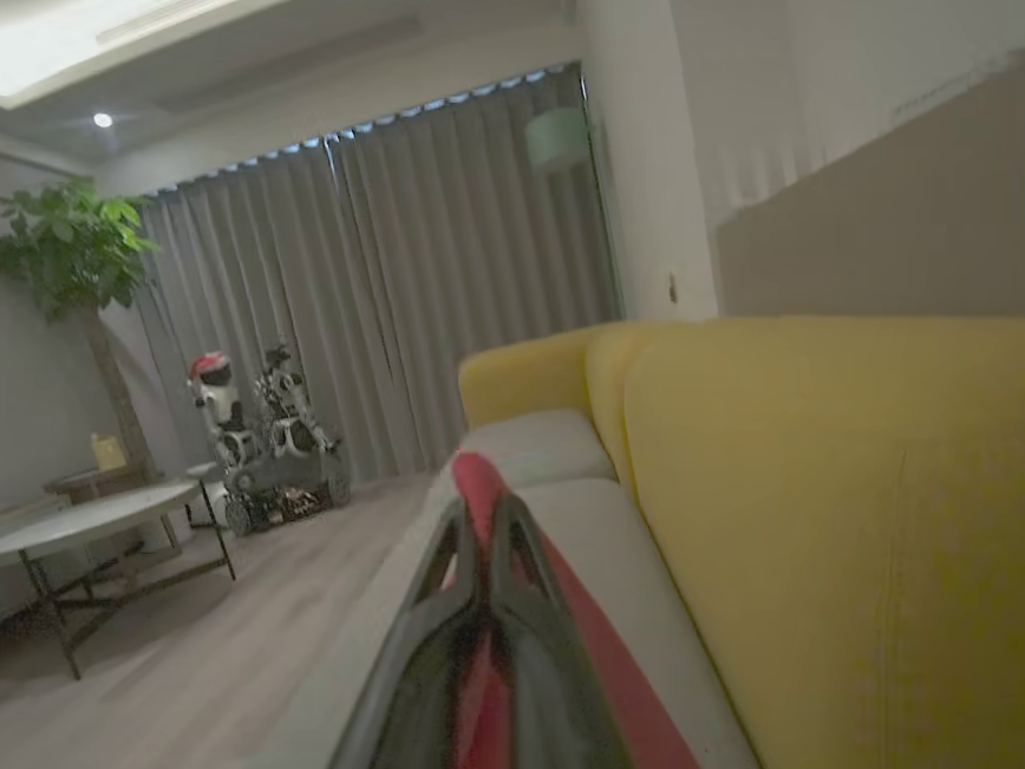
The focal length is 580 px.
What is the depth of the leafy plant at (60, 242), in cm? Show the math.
Real size ~ 60.7 cm
Endpoints: (49, 184), (74, 309)
Size in the image = sqrt((74 - 49)**2 + (309 - 184)**2) = 127 px
Depth = focal length * real size / size in the image = 580 * 60.7 / 127 = 277.2 cm
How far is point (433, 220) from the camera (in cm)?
346.5
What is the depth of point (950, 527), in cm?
31.4
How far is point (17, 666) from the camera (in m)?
2.06
